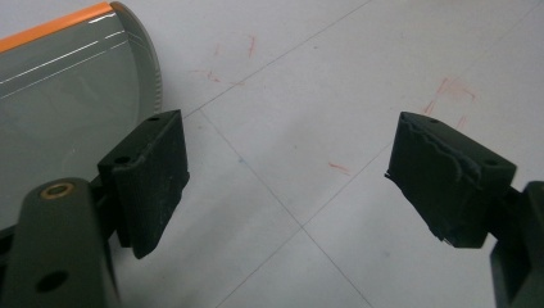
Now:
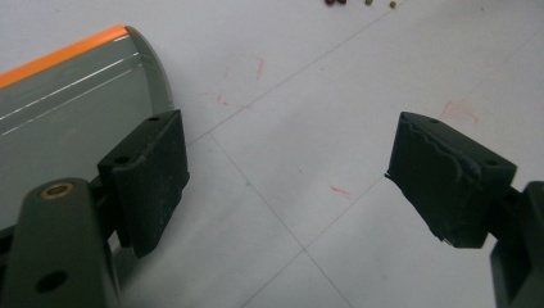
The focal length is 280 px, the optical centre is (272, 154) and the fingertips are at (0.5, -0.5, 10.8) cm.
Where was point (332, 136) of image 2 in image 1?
[328, 113]
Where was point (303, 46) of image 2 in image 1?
[295, 25]
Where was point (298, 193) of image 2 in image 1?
[294, 169]
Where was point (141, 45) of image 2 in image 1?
[129, 23]
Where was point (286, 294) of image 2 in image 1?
[284, 273]
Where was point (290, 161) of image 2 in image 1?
[285, 137]
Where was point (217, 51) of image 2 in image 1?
[207, 29]
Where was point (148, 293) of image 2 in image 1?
[134, 275]
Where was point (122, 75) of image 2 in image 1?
[108, 51]
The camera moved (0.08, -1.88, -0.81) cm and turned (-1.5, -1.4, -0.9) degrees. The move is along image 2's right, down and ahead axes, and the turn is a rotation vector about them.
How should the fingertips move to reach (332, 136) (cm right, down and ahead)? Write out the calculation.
In image 1: (328, 113)
Lens distortion: small
Without the rotation = (328, 113) rotated by (1.5, 1.4, 0.9) degrees = (336, 106)
Disparity in y = 106 - 136 = -30 px
Pixels from centre = 106 - 154 = -48 px
Depth = (focal length * move down - pixels from centre * move ahead) / disparity = (280 * (-1.88) - (-48) * (-0.81)) / (-30) = (-526.4 - 38.88) / (-30) = -565.28 / (-30) = 18.8 cm
Right of the camera = (x - centre x) * depth / focal length = (332 - 272) * 18.8 / 280 = 4.0 cm
Down from the camera = (y - centre y) * depth / focal length = (136 - 154) * 18.8 / 280 = -1.2 cm
From the fingertips = (right, down, depth) - fingertips = (4.0, -1.2, 18.8) - (0.5, -0.5, 10.8) = (3.5, -0.7, 8.0) cm
Between the fingers? no
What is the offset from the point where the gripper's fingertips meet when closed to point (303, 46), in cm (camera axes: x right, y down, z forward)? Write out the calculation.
In image 1: (295, 25)
Lens distortion: small
Without the rotation = (295, 25) rotated by (1.5, 1.4, 0.9) degrees = (304, 16)
Disparity in y = 16 - 46 = -30 px
Pixels from centre = 16 - 154 = -138 px
Depth = (focal length * move down - pixels from centre * move ahead) / disparity = (280 * (-1.88) - (-138) * (-0.81)) / (-30) = (-526.4 - 111.78) / (-30) = -638.18 / (-30) = 21.3 cm
Right of the camera = (x - centre x) * depth / focal length = (303 - 272) * 21.3 / 280 = 2.4 cm
Down from the camera = (y - centre y) * depth / focal length = (46 - 154) * 21.3 / 280 = -8.2 cm
From the fingertips = (right, down, depth) - fingertips = (2.4, -8.2, 21.3) - (0.5, -0.5, 10.8) = (1.9, -7.7, 10.5) cm
Between the fingers? no
